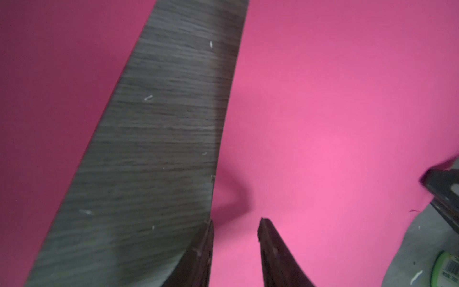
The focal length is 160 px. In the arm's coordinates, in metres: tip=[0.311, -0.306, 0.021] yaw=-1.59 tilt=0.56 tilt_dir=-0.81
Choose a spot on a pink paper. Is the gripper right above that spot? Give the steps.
Pink paper: pixel (341, 122)
Spot straight below the gripper: (230, 224)
Offset right in the image ≈ 0.068 m
Offset up in the image ≈ 0.059 m
Image right, in the arm's axes = (cos(yaw), sin(yaw)) = (cos(-1.59), sin(-1.59)) = (-0.019, -1.000)
Image up, in the arm's axes = (-sin(yaw), cos(yaw)) = (1.000, -0.019)
Move = offset right × image right + offset up × image up = 0.068 × (-0.019, -1.000) + 0.059 × (1.000, -0.019) = (0.058, -0.069) m
Goal = tip + move = (0.311, -0.306) + (0.058, -0.069) = (0.369, -0.375) m
Length of the move = √(0.058² + (-0.069)²) = 0.090 m
Lined up (within 0.02 m)? 0.090 ≥ 0.02, so no
